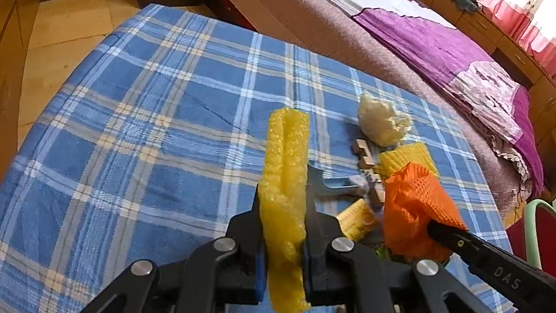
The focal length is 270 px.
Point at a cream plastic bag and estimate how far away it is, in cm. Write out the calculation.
Position in the image: (383, 125)
Opposite edges: (358, 106), (403, 137)
Size in the image = √((403 − 358)² + (137 − 106)²) = 55 px
True size ≈ 6.2 cm
Distance = focal length × true size / size in the image = 270 × 6.2 / 55 = 30.4 cm
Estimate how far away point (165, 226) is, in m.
0.159
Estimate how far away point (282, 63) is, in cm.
35.0
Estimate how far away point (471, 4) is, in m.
2.328
